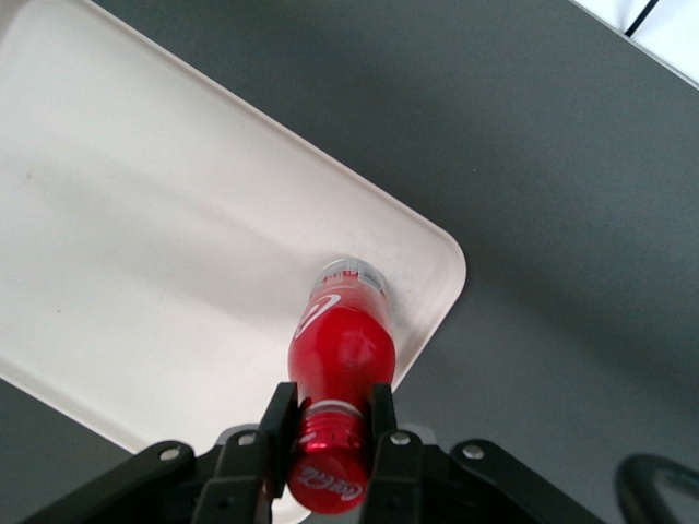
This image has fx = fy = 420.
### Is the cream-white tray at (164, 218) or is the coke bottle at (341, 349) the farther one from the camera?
the cream-white tray

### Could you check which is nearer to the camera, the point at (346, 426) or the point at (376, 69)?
the point at (346, 426)

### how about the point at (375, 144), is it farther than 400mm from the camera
no

